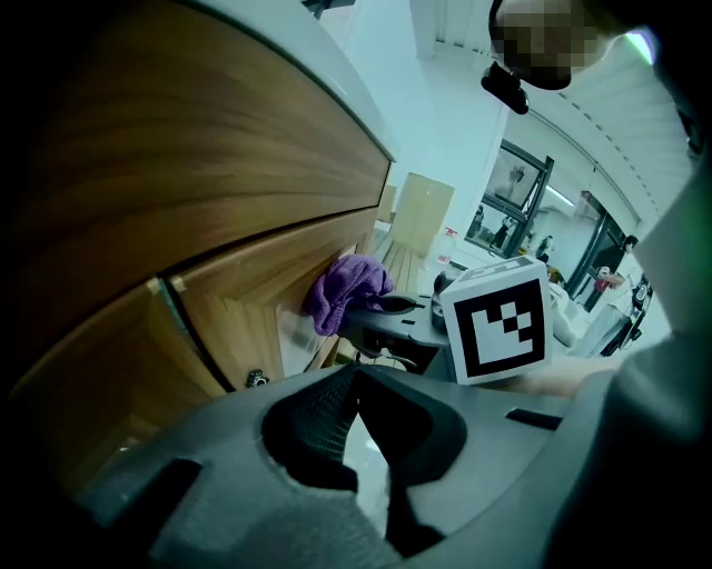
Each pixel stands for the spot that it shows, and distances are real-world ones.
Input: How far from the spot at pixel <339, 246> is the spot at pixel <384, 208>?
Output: About 2.208 meters.
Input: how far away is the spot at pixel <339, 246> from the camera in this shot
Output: About 0.175 meters.
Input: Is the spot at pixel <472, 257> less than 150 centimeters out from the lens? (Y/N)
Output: N.
